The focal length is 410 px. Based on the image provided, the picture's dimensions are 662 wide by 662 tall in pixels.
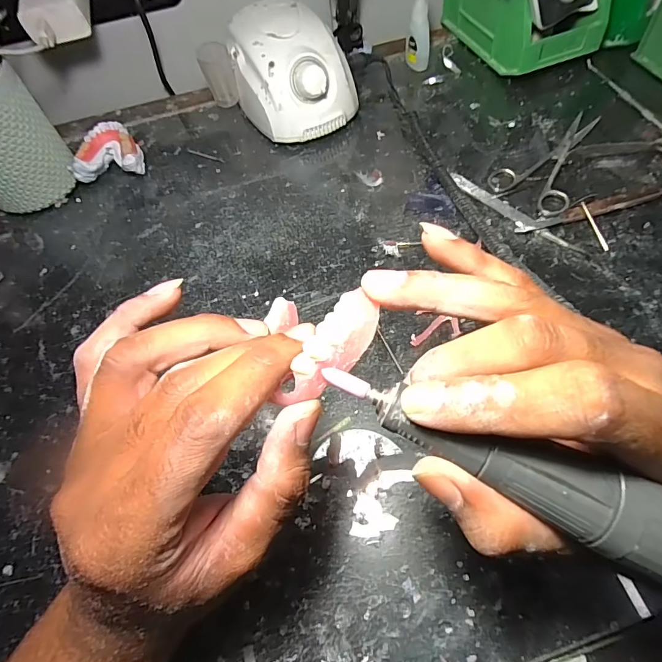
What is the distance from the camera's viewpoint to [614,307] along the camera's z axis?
296mm

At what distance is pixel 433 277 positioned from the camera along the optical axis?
0.461ft

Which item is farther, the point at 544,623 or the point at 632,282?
the point at 632,282

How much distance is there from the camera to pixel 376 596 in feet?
0.748

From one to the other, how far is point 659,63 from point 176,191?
522 millimetres

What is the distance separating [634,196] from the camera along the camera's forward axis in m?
0.332

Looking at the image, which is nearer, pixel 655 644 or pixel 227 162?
pixel 655 644

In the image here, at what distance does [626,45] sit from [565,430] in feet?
1.776

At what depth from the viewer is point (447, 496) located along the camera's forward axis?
127mm

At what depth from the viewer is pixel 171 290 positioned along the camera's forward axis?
6.64 inches

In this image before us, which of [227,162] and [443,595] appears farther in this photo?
[227,162]

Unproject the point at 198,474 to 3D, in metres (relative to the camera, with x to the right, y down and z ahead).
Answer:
(-0.039, 0.043, 0.124)

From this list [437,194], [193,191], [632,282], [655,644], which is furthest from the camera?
[193,191]

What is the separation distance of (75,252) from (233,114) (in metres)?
0.228

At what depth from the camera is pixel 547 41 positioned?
409 millimetres

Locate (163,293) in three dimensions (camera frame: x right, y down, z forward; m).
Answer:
(-0.067, -0.015, 0.168)

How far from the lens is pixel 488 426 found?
4.35 inches

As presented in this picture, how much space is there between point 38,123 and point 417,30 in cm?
38.7

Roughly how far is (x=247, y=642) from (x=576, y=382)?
0.747ft

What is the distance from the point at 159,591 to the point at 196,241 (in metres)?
0.299

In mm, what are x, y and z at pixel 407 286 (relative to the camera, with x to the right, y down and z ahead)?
(27, -15, 138)

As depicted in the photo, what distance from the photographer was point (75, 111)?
0.490 meters

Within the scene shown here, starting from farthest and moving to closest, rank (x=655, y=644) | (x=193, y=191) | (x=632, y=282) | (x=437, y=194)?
(x=193, y=191)
(x=437, y=194)
(x=632, y=282)
(x=655, y=644)
